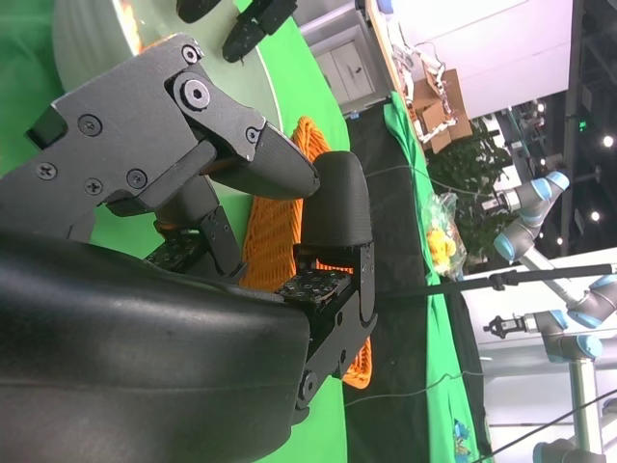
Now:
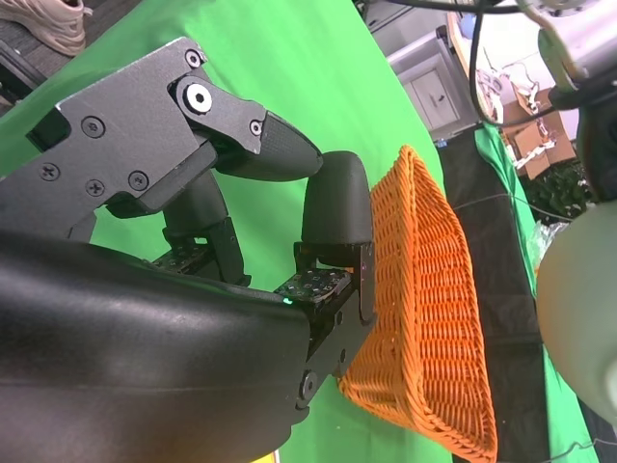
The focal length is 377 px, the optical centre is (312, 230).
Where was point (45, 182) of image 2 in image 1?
on the gripper
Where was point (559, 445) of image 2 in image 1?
[433, 376]
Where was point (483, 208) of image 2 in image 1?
[387, 178]
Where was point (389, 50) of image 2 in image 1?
[311, 16]
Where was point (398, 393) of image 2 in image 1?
hidden
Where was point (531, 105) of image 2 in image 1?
[438, 84]
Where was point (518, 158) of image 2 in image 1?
[424, 133]
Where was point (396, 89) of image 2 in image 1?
[307, 59]
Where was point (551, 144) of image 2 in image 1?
[453, 121]
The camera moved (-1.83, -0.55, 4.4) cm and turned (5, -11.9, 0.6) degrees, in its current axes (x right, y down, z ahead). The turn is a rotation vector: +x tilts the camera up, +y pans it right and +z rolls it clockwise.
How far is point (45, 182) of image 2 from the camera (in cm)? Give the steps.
Match in image 1: it moves with the camera, so can't triangulate
Depth by eye ≈ 7.4 cm
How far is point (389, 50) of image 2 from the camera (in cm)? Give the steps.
Match in image 1: (311, 16)
Lens distortion: small
Without the rotation = (311, 16) rotated by (-5, 11.9, -0.6) degrees = (387, 53)
Parallax in y = 53 − 50 = 3 px, too small to triangulate
Depth by eye ≈ 229.5 cm
